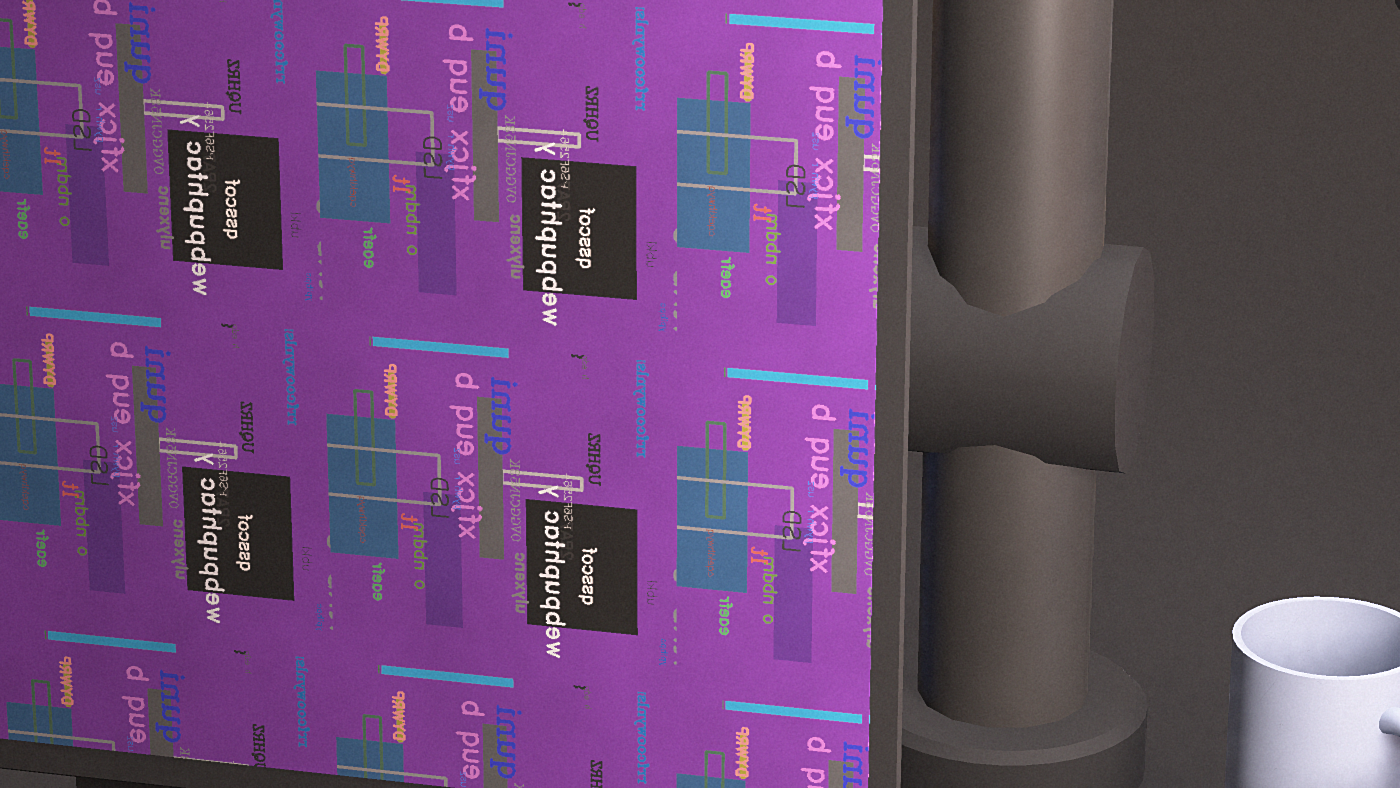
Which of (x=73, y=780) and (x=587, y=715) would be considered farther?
(x=73, y=780)

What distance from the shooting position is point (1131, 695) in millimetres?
1730

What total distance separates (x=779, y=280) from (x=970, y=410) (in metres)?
0.29

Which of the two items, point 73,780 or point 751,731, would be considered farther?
point 73,780

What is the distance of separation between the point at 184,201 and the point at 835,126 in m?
0.21

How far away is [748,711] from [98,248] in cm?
25.0

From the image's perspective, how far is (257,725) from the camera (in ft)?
4.84

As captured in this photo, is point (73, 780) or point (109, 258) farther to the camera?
point (73, 780)

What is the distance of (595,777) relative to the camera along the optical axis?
4.771ft

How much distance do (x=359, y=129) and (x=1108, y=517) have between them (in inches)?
26.04

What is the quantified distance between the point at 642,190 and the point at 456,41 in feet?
0.24

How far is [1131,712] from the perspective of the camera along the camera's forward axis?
1716 millimetres

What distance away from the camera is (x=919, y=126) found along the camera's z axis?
2.46 metres

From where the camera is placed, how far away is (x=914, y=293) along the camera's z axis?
5.415 ft

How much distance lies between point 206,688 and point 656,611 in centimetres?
15.6

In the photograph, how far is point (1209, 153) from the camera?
2.42 meters

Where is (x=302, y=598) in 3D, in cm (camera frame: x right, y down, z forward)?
(-12.7, 6.5, 145.4)

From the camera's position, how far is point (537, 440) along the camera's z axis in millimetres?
1415

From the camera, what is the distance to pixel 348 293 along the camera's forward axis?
1411 millimetres

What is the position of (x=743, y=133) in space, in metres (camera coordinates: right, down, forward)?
(0.013, -0.078, 1.361)

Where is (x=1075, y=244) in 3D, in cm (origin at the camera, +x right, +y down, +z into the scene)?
(13.5, -5.4, 163.7)
